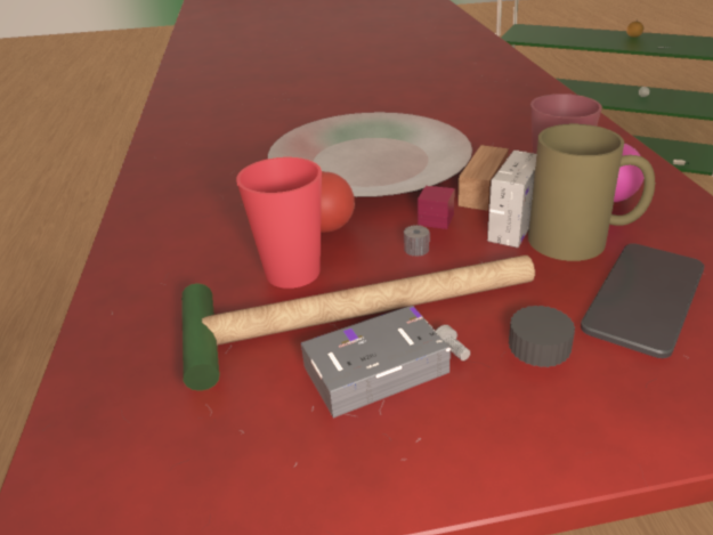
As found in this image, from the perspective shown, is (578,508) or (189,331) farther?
(189,331)

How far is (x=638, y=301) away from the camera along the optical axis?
54.2 cm

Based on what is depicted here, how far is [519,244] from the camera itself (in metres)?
0.642

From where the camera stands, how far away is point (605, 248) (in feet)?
2.064

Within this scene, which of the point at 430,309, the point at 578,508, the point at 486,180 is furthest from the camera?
the point at 486,180

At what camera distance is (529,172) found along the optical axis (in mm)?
620

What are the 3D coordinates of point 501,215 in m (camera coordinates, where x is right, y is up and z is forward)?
(0.146, 0.053, 0.628)

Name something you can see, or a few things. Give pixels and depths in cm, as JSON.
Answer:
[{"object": "block", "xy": [480, 177], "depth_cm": 69.3}, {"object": "cap", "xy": [541, 335], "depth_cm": 49.2}, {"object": "mug", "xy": [580, 191], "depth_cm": 57.1}, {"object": "cube", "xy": [436, 207], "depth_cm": 66.8}]

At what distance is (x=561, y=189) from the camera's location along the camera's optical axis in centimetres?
57.8

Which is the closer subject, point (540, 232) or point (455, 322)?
point (455, 322)

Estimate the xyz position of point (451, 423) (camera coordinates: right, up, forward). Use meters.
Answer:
(0.068, -0.113, 0.454)

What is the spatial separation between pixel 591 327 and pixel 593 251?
0.400 feet

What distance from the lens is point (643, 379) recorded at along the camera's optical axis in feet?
1.563

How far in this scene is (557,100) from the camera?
0.748 meters

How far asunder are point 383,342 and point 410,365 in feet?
0.099

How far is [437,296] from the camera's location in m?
0.561

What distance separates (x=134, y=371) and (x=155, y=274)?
140mm

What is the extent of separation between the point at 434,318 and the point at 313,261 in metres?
0.128
